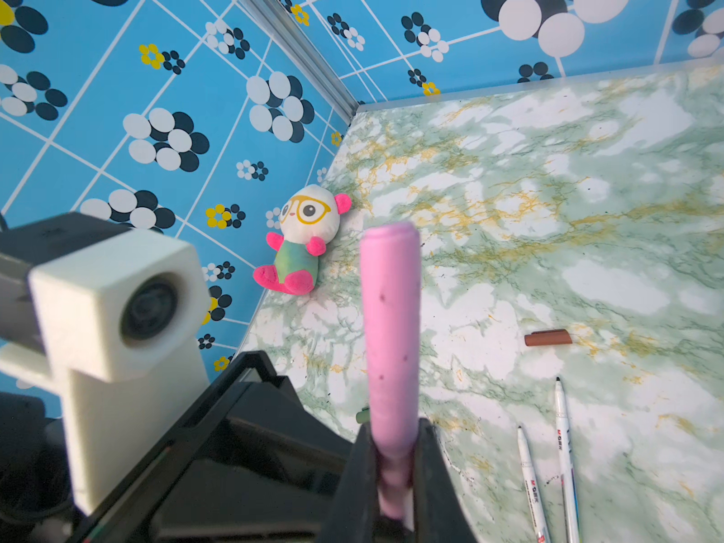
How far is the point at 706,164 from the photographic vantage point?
25.3 cm

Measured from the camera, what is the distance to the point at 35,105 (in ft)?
1.464

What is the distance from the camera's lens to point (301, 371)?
504 mm

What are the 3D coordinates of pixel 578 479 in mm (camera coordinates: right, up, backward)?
(184, -166, -245)

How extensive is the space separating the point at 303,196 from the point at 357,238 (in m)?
0.119

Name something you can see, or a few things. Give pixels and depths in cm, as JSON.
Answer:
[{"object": "brown cap", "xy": [548, 337], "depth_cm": 28.6}]

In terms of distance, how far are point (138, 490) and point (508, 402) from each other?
297mm

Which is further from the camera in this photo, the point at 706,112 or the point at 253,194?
the point at 253,194

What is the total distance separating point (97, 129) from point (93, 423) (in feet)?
1.828

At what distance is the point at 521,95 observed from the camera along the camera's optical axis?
0.414m

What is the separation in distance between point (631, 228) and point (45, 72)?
0.741m

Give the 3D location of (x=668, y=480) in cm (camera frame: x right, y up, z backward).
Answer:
(23.1, -14.9, -21.0)

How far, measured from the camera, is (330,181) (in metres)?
0.648

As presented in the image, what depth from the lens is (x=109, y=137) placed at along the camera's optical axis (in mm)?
499

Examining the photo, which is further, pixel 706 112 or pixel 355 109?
pixel 355 109

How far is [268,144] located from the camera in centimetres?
65.1

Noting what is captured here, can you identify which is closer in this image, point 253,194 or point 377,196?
point 377,196

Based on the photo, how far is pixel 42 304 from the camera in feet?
0.264
